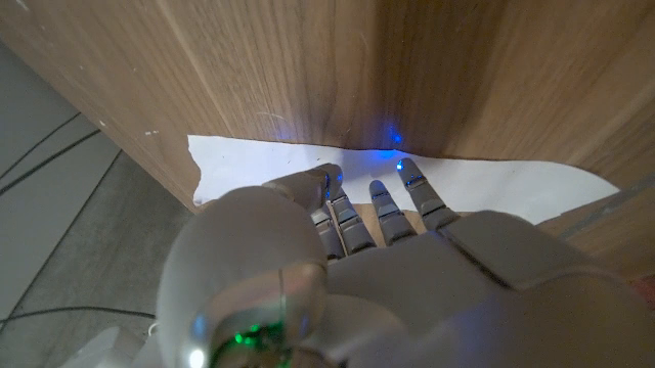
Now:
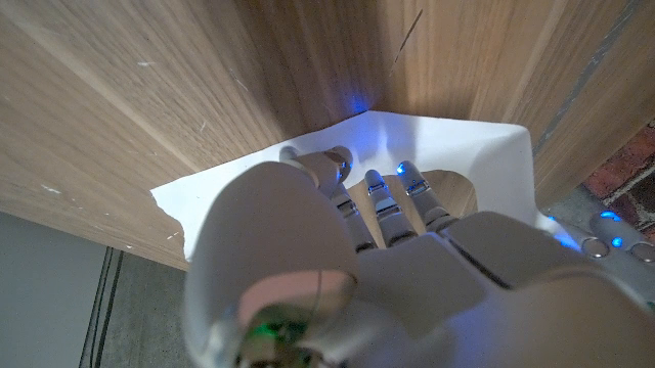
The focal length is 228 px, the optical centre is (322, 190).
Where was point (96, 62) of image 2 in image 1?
out of view
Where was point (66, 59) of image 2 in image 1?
out of view
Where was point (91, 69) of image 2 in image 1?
out of view
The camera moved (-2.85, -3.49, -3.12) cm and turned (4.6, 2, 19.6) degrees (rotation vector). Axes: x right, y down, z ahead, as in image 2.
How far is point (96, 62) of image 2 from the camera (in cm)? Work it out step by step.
In image 1: out of view, so can't triangulate
Estimated depth ≈ 9.9 cm
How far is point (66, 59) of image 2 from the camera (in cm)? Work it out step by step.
In image 1: out of view, so can't triangulate
Estimated depth ≈ 9.6 cm
